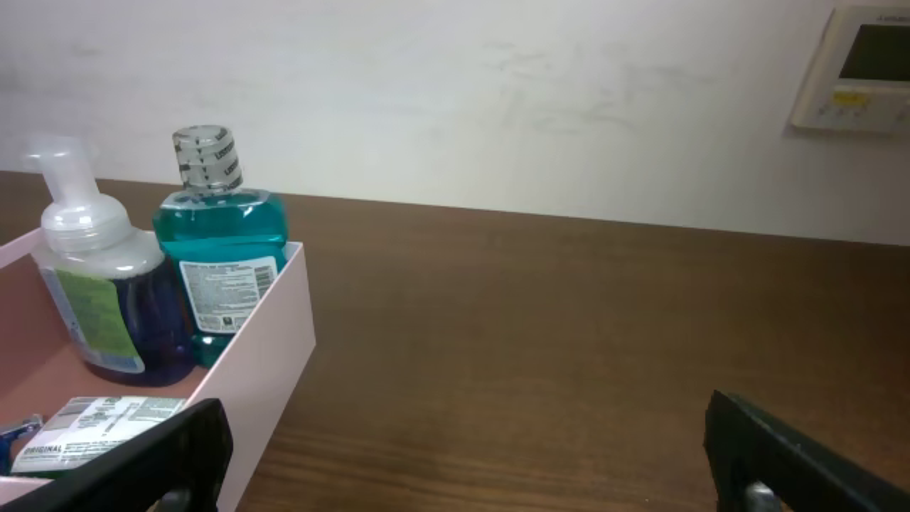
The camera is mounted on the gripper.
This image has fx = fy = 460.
(1) what's the forward distance to the teal bottle from the fingertips along the gripper's axis
Solution: About 188 mm along the axis.
(2) Quick check: fingertips to the box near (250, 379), along the approach axis, how far?
Solution: Approx. 132 mm.
(3) sideways move needed to align with the box?
Solution: Something like 112 mm to the left.
(4) Looking down from my wrist, is the teal bottle off to my left? Answer yes or no.
Solution: yes
